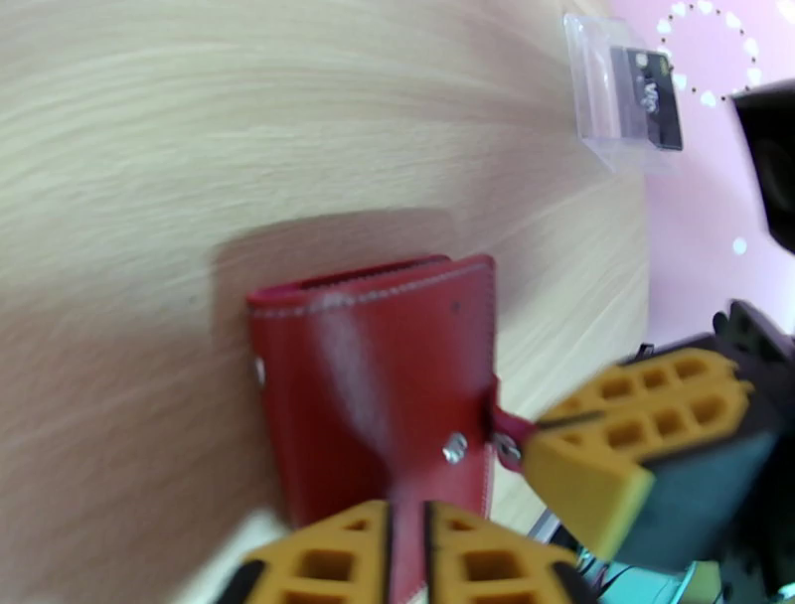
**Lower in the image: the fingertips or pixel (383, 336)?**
The fingertips are lower in the image.

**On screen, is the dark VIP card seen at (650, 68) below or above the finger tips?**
The dark VIP card seen at (650, 68) appears above the finger tips in the 2D image.

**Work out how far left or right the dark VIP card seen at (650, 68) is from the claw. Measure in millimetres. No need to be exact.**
194 mm to the right or so.

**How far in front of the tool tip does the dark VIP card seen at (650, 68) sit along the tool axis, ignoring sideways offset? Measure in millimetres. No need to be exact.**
236 mm in the pointing direction.

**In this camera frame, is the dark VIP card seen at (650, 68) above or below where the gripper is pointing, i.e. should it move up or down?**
It has to go up to point at the dark VIP card seen at (650, 68).

